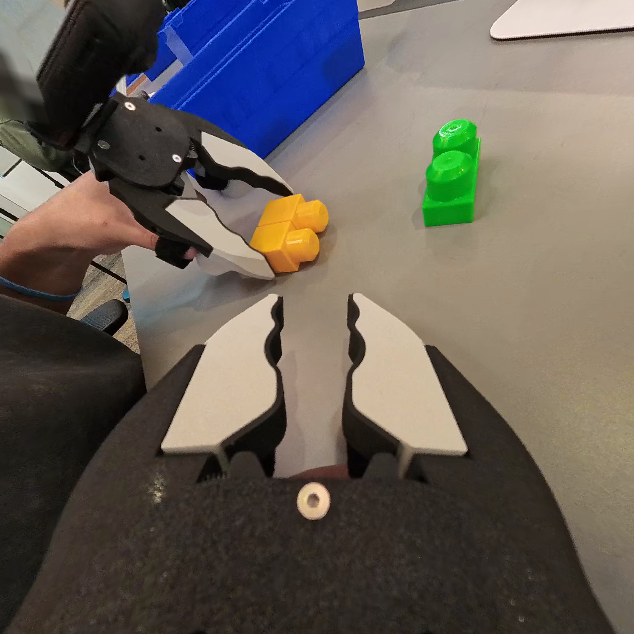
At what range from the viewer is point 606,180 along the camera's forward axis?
0.16 metres

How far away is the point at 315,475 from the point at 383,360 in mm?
105

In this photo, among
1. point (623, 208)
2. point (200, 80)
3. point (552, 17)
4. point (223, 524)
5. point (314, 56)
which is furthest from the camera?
point (200, 80)

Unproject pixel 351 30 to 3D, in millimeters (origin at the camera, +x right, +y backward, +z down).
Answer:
(43, -333, -359)

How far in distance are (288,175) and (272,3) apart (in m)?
0.34

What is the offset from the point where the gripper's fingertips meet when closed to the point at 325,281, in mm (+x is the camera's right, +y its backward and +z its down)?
(8, -76, -20)

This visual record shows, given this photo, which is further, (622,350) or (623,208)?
(623,208)

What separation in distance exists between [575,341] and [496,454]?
0.363 ft

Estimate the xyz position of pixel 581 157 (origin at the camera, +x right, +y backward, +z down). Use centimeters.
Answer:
(17.1, -17.2, -10.3)

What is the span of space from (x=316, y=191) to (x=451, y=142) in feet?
0.47

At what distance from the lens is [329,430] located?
162 mm

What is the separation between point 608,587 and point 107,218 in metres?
0.35

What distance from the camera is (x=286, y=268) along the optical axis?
0.769ft

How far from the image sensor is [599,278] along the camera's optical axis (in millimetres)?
137

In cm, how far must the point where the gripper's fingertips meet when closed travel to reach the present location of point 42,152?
230.5

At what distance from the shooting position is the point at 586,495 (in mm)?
105

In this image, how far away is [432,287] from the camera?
176 millimetres

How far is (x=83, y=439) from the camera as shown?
19.3cm

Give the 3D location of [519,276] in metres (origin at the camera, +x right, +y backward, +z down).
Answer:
(0.118, -0.155, -0.024)

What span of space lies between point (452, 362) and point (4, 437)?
266 mm

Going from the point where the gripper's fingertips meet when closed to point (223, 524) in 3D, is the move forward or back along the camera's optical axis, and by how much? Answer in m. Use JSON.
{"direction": "back", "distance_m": 0.097}

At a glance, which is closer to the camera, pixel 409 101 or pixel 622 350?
pixel 622 350

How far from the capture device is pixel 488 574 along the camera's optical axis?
4.1cm

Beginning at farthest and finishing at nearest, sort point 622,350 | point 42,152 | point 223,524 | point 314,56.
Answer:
point 42,152 → point 314,56 → point 622,350 → point 223,524

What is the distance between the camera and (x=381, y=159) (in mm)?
260

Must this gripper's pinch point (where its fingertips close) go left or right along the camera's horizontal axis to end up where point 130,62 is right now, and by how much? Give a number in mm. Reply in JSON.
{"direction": "left", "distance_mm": 89}

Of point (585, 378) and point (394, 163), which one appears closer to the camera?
point (585, 378)
